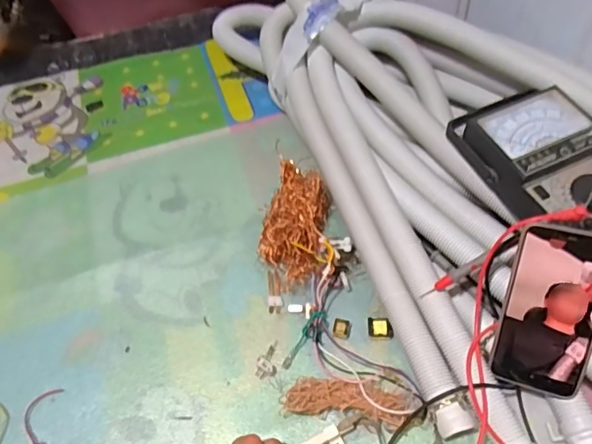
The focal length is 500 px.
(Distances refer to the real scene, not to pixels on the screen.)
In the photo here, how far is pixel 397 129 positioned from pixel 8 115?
0.598 meters

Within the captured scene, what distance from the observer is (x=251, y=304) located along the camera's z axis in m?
0.554

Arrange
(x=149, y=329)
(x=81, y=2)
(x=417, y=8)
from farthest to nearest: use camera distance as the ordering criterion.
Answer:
(x=81, y=2), (x=417, y=8), (x=149, y=329)

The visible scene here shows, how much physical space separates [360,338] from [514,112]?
28.5cm

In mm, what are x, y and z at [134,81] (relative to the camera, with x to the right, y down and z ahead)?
(-258, -225, 799)

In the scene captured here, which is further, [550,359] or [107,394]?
[107,394]

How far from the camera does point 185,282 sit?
0.575 meters

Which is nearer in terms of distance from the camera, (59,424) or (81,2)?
(59,424)

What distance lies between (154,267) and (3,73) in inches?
20.98

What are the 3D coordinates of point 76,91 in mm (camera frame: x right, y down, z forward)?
(-349, -208, 793)

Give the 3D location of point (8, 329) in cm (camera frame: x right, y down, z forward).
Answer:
(-32.1, 12.0, 55.8)

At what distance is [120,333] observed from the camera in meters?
0.544

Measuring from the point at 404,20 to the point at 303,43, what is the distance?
0.448ft

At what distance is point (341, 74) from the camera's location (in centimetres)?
61.8

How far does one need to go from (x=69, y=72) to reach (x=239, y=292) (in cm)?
51.8

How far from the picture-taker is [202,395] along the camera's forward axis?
0.499 meters

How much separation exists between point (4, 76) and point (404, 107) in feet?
2.263

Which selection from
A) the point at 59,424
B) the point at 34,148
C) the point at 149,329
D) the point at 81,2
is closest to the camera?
the point at 59,424

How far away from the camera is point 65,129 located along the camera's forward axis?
744 mm

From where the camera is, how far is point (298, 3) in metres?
0.645

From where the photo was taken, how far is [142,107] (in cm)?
76.2

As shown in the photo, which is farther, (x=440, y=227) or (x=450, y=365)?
(x=440, y=227)

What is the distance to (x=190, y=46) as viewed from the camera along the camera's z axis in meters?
0.863
